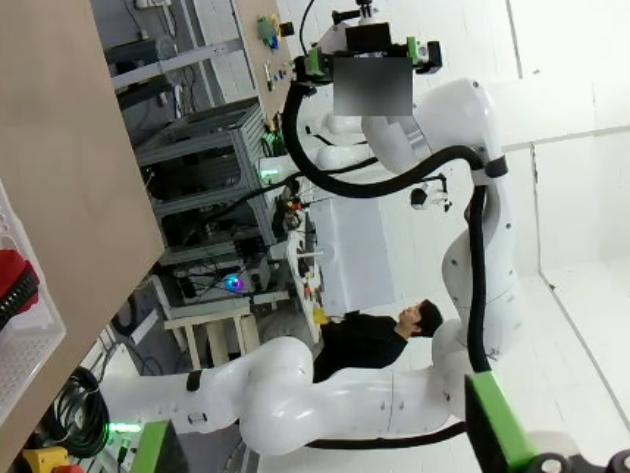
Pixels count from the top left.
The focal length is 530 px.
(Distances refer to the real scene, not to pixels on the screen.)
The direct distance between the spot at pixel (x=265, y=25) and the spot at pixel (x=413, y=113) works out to 6 ft.
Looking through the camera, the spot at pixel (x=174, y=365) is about 10 ft away.
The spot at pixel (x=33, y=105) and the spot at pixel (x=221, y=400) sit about 2 ft from each other.
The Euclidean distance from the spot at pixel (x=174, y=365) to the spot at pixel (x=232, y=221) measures 3 ft.
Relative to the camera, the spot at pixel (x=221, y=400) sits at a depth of 3 ft.
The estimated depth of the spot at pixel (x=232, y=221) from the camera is 9 ft.
